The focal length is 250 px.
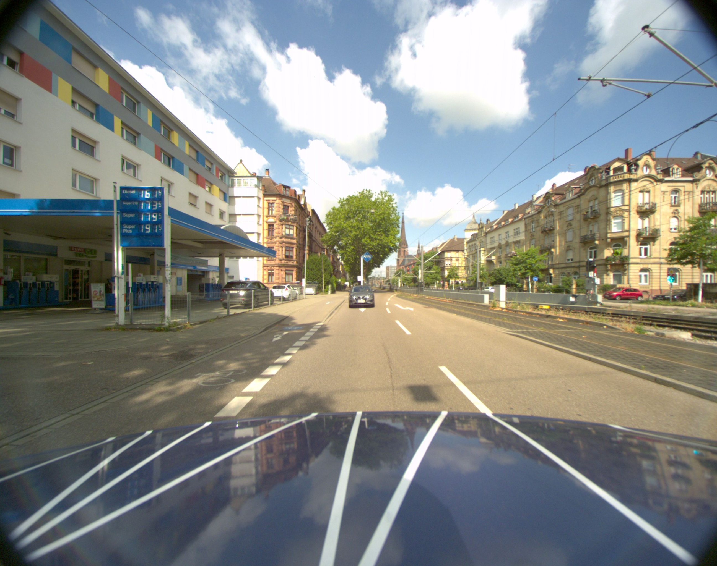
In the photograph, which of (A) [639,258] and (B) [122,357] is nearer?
(B) [122,357]

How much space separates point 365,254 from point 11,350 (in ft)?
140

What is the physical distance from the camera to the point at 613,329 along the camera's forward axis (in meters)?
8.23

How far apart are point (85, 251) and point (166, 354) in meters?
19.7

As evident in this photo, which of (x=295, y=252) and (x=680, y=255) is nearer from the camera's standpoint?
(x=680, y=255)

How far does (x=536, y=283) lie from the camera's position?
42.7 metres

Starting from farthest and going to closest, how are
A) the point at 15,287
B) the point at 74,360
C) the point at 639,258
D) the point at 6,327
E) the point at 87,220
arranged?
the point at 639,258 → the point at 15,287 → the point at 87,220 → the point at 6,327 → the point at 74,360

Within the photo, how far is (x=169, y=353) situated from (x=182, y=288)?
2717cm

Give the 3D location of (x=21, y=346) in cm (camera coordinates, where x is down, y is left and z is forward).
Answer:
(149, 831, 619)

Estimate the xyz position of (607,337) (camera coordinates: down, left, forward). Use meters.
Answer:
(1.52, -7.21, 7.35)

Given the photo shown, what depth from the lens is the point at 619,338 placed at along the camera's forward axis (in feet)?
23.8

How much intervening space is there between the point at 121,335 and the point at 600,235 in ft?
172

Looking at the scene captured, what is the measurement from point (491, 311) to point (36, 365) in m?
17.2

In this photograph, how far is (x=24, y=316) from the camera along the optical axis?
12.0 metres

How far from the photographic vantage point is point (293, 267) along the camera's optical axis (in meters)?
40.2

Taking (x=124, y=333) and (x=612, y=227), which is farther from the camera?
(x=612, y=227)

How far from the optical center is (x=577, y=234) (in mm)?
41138

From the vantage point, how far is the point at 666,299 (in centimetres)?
2554

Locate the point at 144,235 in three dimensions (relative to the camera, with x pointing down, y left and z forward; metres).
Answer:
(-1.52, 6.48, 7.56)

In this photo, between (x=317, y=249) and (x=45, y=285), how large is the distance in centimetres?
5034

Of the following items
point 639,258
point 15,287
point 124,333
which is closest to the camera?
point 124,333

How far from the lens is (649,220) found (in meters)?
34.8

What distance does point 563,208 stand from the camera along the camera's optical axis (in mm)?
44010
